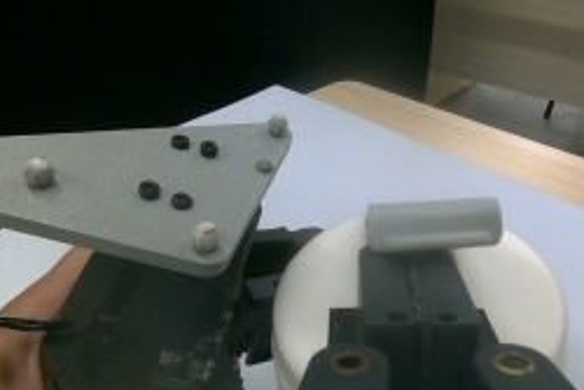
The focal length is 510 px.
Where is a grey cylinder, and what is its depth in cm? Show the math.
Position in the image: (433, 223)
Endpoints: (366, 229), (502, 221)
Apparent size = √((502 - 366)² + (229 - 221)²) = 136 px
Physical size ≈ 2.7 cm
Depth = focal length · physical size / apparent size = 510 · 2.7 / 136 = 10.1 cm
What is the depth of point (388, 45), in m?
1.149
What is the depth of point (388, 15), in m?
1.109
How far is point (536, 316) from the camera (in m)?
0.114
